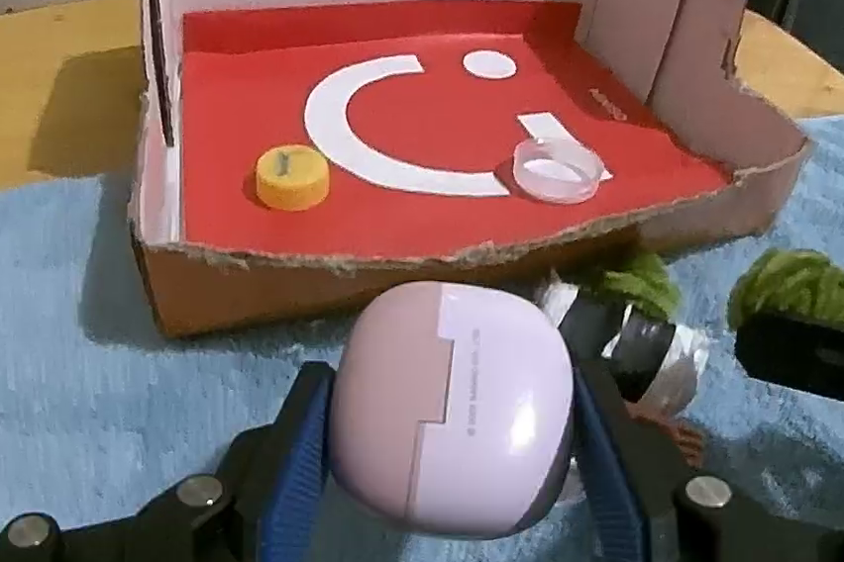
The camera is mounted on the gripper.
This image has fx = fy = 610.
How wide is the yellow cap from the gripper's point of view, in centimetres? 3 cm
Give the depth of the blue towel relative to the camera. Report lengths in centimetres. 16 cm
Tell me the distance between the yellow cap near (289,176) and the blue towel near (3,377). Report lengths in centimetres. 13 cm
